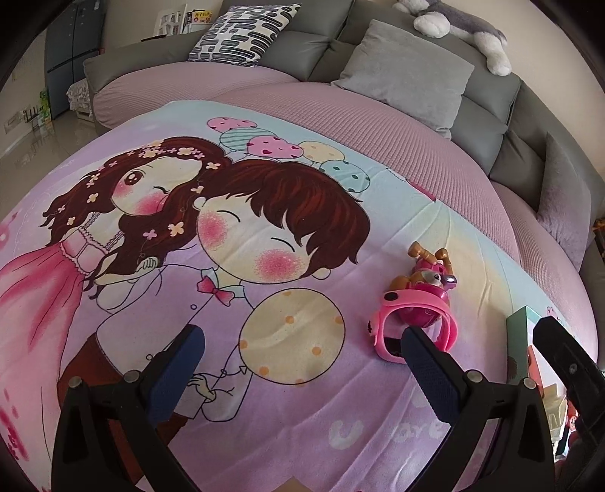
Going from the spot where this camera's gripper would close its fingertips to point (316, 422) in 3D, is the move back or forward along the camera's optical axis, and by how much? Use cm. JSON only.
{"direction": "back", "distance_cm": 2.4}

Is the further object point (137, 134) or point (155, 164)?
point (137, 134)

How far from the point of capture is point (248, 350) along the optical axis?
12.5cm

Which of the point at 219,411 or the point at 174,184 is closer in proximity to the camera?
the point at 219,411

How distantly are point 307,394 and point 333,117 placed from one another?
43.3cm

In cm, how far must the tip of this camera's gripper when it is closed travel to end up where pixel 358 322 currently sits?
4.1

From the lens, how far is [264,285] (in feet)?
0.491

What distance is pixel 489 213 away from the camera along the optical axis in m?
0.329

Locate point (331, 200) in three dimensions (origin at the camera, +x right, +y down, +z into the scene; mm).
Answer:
(27, -54, 204)

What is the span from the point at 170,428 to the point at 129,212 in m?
0.163

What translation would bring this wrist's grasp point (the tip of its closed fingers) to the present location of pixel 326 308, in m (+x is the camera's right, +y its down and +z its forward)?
(0.016, -0.004, 0.017)

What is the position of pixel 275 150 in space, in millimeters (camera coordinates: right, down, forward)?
(-28, -120, 234)

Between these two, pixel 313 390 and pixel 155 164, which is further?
pixel 155 164

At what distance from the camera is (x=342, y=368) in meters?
0.128

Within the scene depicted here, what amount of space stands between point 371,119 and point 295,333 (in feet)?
1.527

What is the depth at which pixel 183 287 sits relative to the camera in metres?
0.136

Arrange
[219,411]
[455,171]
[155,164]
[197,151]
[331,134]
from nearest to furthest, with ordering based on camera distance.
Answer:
1. [219,411]
2. [155,164]
3. [197,151]
4. [331,134]
5. [455,171]

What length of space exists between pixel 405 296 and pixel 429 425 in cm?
9.8

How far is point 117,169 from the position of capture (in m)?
0.169

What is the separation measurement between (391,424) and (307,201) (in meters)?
0.182

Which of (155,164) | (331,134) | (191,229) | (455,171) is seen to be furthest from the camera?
(455,171)

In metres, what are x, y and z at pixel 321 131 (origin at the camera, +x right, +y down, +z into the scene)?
(0.031, -0.203, 0.325)

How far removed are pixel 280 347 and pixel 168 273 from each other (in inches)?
3.45

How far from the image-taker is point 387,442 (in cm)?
10.3

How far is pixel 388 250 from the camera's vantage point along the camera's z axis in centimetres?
18.7

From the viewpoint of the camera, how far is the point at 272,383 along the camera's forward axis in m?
0.116

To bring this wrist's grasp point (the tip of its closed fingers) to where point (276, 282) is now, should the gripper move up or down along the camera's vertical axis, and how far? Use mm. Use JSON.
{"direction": "up", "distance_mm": 20}
